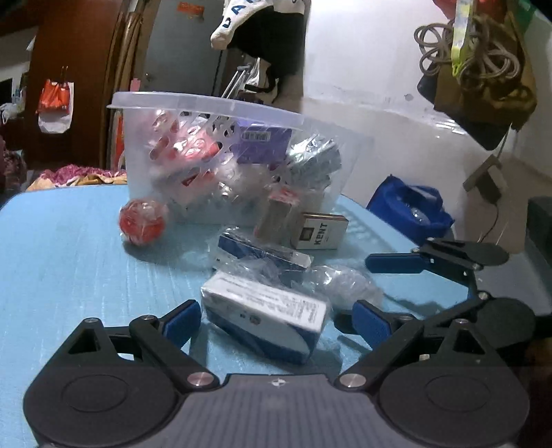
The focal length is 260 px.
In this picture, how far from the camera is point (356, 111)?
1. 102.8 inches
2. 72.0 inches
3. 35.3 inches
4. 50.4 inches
3
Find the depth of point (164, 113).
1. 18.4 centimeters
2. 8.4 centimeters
1
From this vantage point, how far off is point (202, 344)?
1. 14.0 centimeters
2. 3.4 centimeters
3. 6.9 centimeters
1
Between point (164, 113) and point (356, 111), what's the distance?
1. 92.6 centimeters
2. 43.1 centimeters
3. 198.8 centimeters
1
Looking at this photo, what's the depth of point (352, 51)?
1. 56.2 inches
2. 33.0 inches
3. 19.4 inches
2
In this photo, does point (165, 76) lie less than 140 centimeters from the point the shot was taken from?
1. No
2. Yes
1
